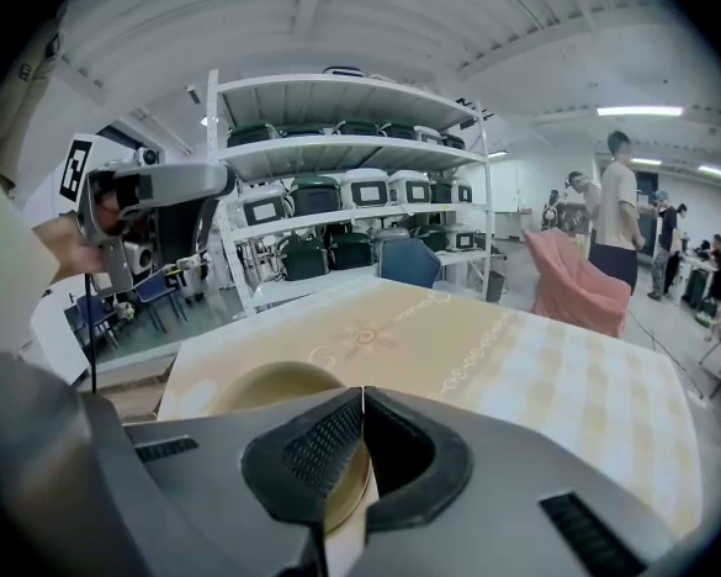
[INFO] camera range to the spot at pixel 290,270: 115 cm
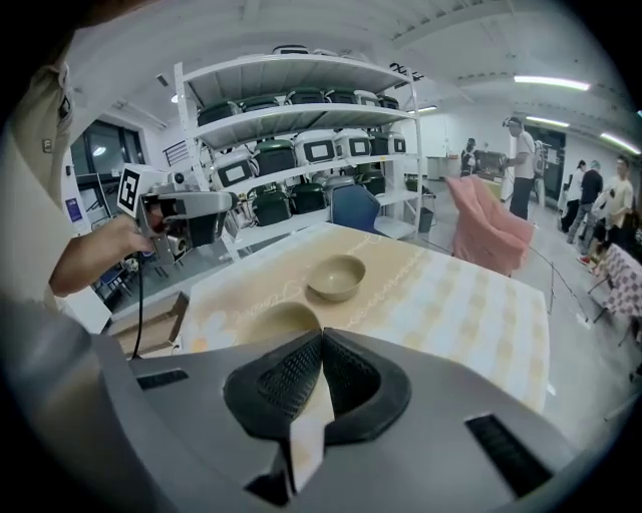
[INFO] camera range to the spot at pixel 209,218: 20 cm
